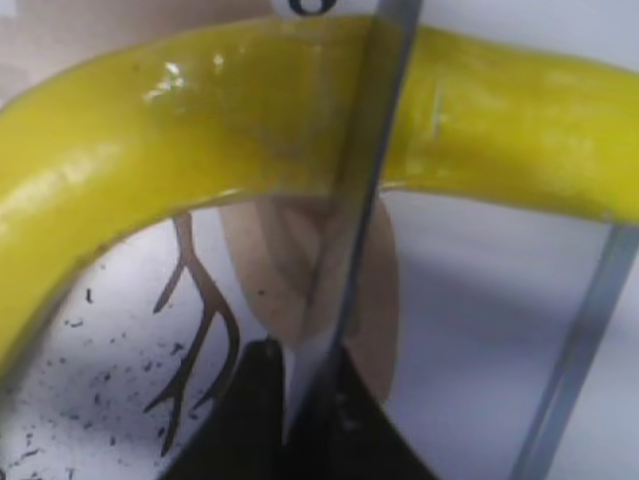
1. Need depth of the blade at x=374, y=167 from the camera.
0.125 meters
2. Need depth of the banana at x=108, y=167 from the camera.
0.118 meters
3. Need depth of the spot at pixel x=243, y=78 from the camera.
0.121 meters
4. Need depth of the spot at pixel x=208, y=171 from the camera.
0.124 meters
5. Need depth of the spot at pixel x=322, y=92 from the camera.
0.124 meters
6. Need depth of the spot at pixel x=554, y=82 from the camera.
0.129 meters
